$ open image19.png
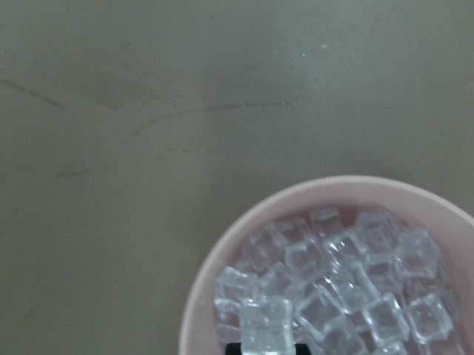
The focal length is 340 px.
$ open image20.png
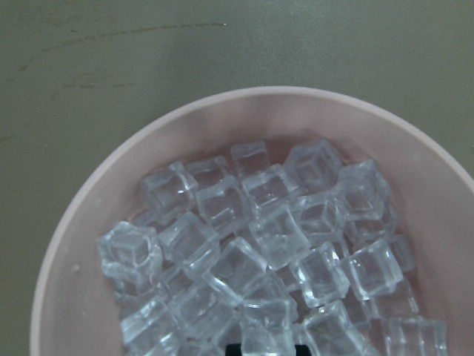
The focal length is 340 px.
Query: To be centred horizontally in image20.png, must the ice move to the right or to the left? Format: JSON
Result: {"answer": "left"}
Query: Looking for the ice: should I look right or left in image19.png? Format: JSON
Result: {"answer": "right"}
